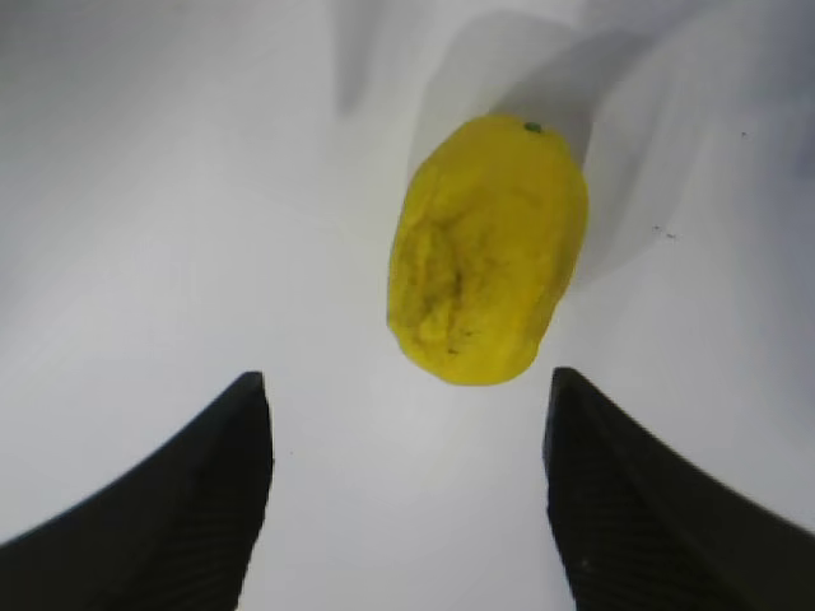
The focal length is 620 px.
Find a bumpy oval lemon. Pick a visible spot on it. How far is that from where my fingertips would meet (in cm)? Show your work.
Where the fingertips would meet: pixel (404, 413), depth ≈ 12.1 cm
Bumpy oval lemon: pixel (490, 229), depth ≈ 14.4 cm
Forward = object depth − fingertip depth = 14.4 − 12.1 = 2.3 cm
Right of the fingertips ≈ 2.0 cm
Down from the fingertips ≈ -3.8 cm
Straight-line distance = √(forward² + right² + down²) = √(2.3² + 2.0² + (-3.8)²) = 4.9 cm
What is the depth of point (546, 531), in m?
0.23
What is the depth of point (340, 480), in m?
0.23
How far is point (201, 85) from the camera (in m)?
0.18
